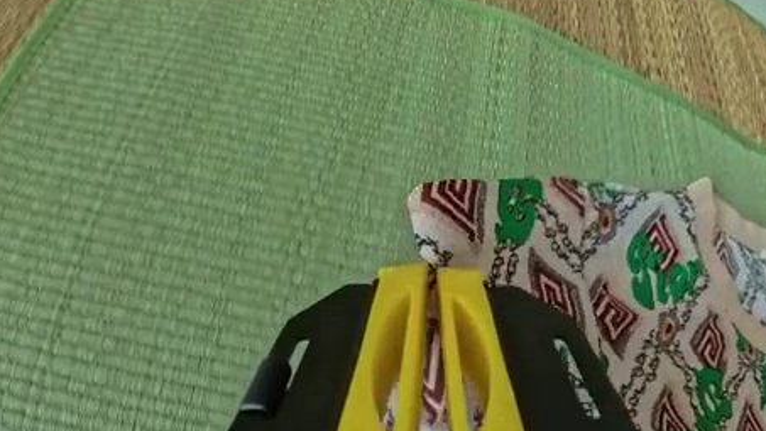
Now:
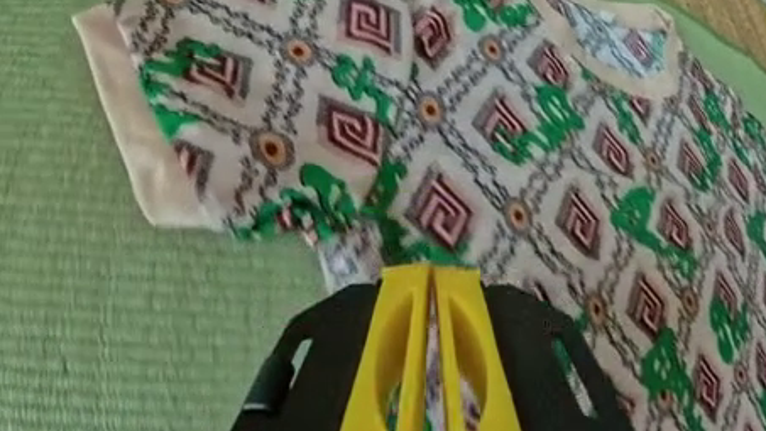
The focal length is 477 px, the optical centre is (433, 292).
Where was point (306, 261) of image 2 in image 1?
out of view
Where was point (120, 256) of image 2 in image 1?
out of view
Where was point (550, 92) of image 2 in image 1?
[708, 378]
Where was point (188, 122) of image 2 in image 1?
out of view
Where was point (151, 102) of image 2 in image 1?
hidden
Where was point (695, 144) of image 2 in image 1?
out of view
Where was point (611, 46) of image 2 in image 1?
out of view
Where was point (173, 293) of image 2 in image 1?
out of view
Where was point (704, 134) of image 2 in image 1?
out of view
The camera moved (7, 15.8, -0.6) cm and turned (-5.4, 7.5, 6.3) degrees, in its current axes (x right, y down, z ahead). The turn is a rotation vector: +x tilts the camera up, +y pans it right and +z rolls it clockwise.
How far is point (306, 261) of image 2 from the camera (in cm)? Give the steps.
Same point in image 1: out of view, so can't triangulate
Estimated depth ≈ 23.2 cm
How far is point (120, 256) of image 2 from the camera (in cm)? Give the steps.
Same point in image 1: out of view, so can't triangulate
Estimated depth ≈ 19.5 cm
